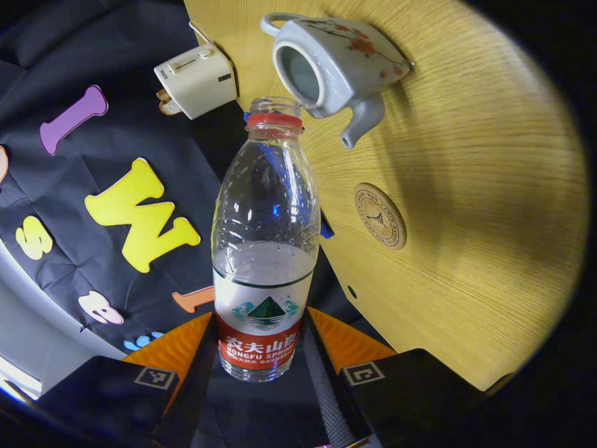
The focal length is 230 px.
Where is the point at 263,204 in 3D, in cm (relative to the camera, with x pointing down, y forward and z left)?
(-1.0, 9.7, 1.5)

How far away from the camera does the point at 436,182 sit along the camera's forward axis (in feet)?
0.51

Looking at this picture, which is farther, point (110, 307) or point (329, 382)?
point (110, 307)

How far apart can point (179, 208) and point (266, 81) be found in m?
0.47

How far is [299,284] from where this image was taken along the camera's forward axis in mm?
110

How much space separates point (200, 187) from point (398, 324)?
0.64 metres

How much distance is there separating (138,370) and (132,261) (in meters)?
0.73

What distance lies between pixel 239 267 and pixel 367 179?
0.20m

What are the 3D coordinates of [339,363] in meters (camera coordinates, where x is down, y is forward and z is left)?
(0.071, 0.084, -0.022)

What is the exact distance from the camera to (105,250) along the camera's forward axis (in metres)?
0.57

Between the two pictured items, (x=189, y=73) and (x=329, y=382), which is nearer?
(x=329, y=382)

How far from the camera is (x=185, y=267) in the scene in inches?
25.92

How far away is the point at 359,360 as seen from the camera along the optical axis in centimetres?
8.4

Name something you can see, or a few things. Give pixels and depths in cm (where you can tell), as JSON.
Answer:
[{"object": "clear water bottle", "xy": [266, 242]}, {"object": "teapot", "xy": [336, 64]}, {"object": "round wooden coaster", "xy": [380, 206], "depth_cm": 26.1}, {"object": "wooden table", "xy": [483, 172]}]

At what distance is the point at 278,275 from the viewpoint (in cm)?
10.3

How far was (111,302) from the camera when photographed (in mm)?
636

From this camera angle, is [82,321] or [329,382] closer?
[329,382]

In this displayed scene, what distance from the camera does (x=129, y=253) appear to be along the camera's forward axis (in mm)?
588
